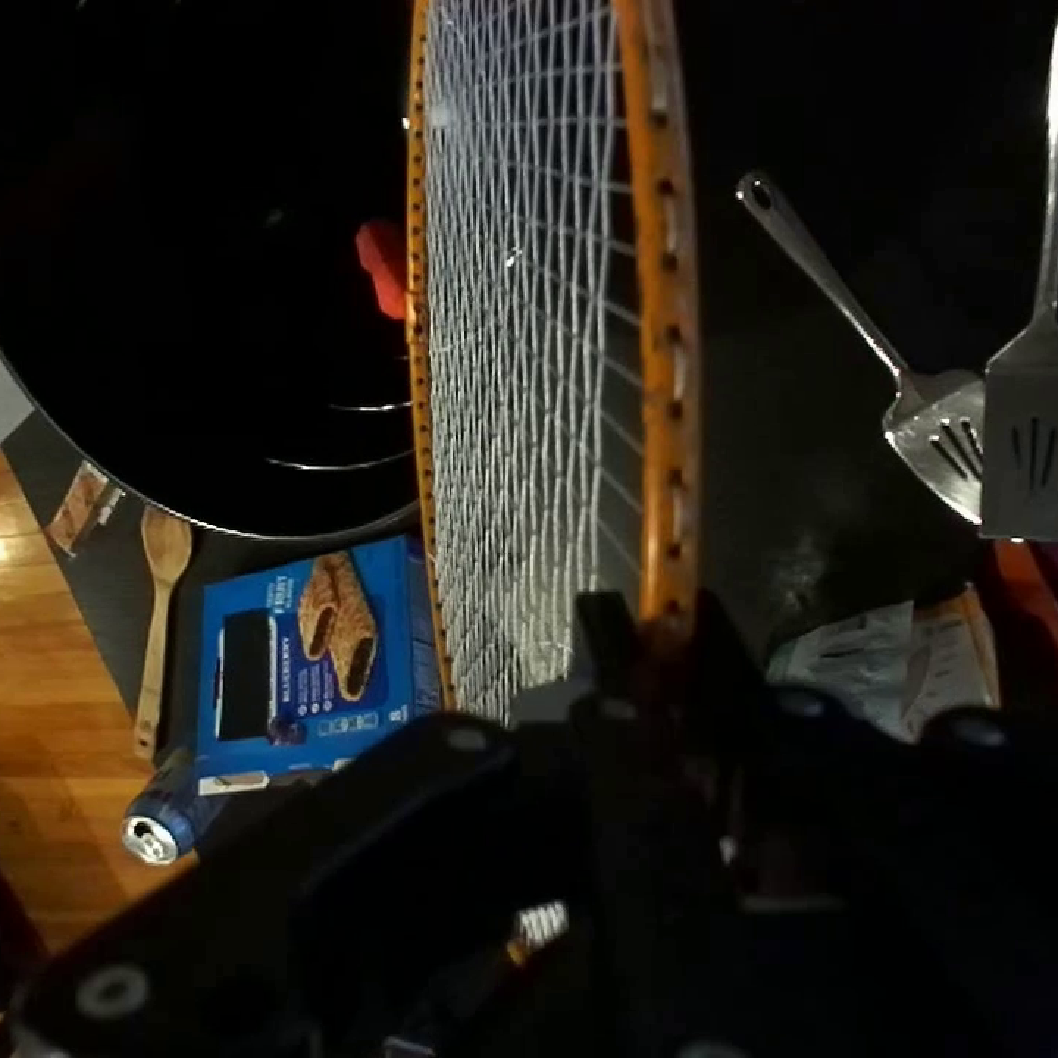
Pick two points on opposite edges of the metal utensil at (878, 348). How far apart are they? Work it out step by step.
Physical span: about 22.7 cm
Edges: (738, 185), (982, 468)
Span in pixels = sqrt((982 - 738)^2 + (468 - 185)^2) = 374 px
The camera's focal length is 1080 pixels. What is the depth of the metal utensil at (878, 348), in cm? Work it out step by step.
Distance = focal length * physical span / span in pixels = 1080 * 22.7 / 374 = 65.6 cm
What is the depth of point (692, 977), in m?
0.076
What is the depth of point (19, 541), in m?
2.265
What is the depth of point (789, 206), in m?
0.634
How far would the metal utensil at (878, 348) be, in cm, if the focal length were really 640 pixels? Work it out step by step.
Distance = focal length * physical span / span in pixels = 640 * 22.7 / 374 = 38.8 cm
